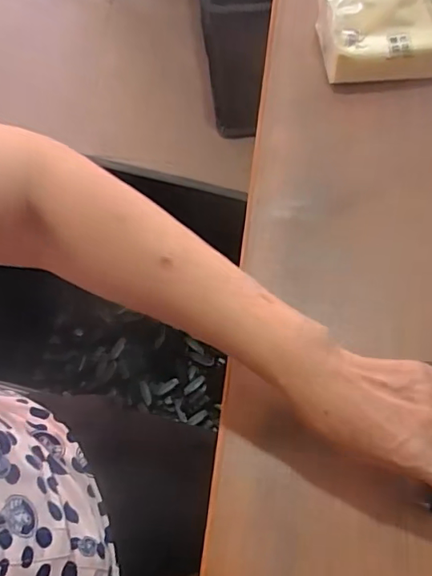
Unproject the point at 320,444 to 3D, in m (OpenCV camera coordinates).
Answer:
(0.082, 0.122, 0.358)

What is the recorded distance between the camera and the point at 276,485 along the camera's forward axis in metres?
0.356

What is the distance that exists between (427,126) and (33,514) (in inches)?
20.26

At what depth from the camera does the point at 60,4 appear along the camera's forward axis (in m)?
1.677

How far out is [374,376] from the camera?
31.6 cm

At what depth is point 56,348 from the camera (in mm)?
1111

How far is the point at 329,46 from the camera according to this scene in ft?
1.757

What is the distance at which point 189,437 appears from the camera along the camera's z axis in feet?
1.658

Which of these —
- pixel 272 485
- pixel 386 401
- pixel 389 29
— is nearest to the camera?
pixel 386 401

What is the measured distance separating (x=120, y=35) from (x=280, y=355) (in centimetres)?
153.5

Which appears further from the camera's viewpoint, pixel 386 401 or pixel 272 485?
pixel 272 485

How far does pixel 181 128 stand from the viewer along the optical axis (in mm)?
1726

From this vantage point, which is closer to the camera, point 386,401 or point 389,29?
point 386,401

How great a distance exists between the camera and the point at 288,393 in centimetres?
31.2

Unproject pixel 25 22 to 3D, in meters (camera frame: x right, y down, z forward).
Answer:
(-0.523, -0.732, 1.748)

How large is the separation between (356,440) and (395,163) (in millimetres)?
326

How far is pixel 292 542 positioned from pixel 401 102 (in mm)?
457

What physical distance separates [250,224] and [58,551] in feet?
1.009

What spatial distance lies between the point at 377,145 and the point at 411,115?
0.056 meters

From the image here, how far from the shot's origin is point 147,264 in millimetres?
322

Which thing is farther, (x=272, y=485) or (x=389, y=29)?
(x=389, y=29)

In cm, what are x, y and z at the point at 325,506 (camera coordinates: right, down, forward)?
(8.4, 16.8, 34.6)

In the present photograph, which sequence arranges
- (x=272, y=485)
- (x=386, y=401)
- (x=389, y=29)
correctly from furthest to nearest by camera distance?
(x=389, y=29)
(x=272, y=485)
(x=386, y=401)
